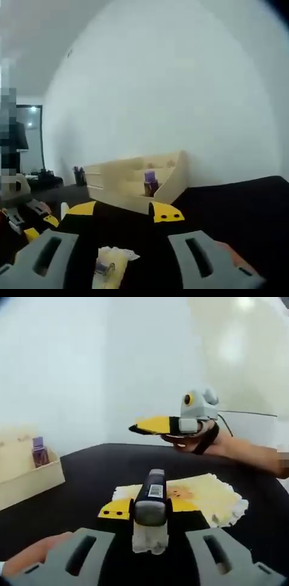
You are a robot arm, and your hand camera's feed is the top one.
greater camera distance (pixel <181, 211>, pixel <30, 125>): Pixel <30, 125>
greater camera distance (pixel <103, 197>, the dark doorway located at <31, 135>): The dark doorway located at <31, 135>
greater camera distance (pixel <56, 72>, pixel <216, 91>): Pixel <56, 72>
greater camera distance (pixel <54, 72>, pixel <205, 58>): Pixel <54, 72>
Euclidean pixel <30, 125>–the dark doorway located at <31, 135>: 227 mm
